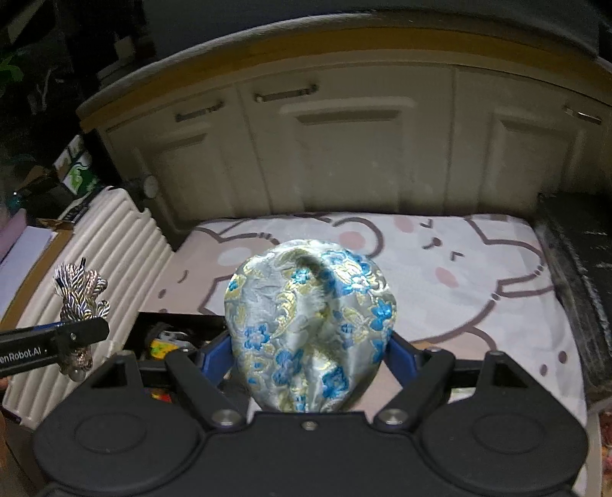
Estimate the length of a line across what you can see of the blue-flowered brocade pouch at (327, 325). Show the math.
Real span ≈ 6.8 cm
Endpoints: (228, 325), (392, 325)
Span in the image = 392 − 228 = 164 px
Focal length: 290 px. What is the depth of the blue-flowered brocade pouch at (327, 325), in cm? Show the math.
Depth = focal length × real span ÷ span in the image = 290 × 6.8 ÷ 164 = 12.0 cm
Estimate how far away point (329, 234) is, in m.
0.508
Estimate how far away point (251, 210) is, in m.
0.597
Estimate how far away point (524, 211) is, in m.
0.454
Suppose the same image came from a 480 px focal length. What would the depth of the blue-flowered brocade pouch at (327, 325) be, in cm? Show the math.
Depth = focal length × real span ÷ span in the image = 480 × 6.8 ÷ 164 = 19.9 cm
